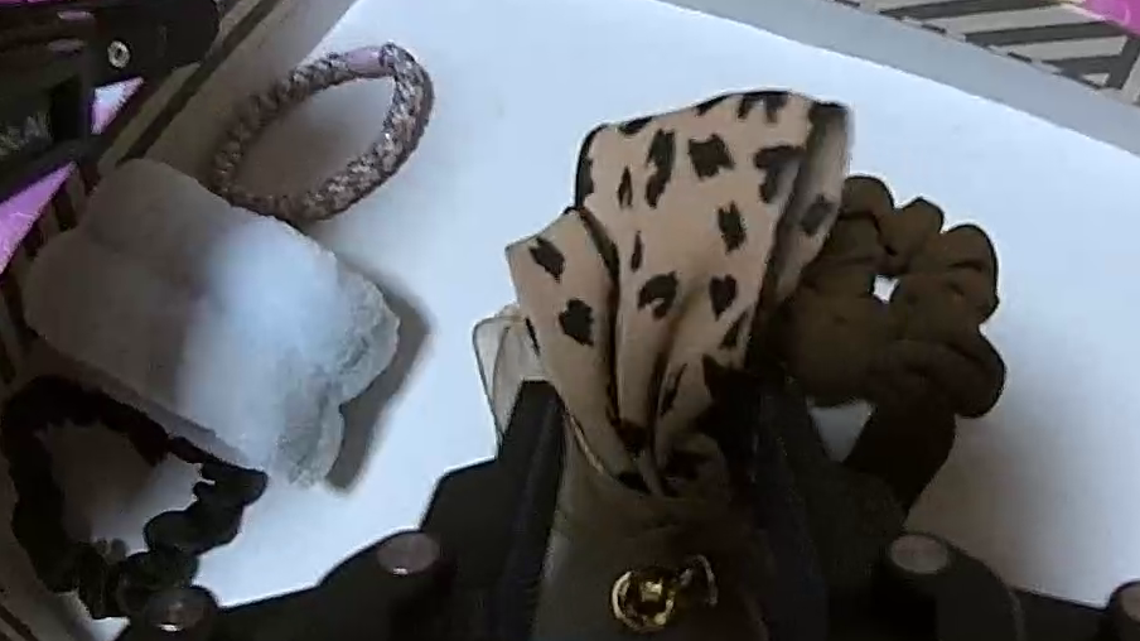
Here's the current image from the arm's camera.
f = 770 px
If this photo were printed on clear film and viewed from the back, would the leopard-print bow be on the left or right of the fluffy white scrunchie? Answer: left
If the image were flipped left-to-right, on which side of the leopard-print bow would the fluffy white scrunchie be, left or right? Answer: right
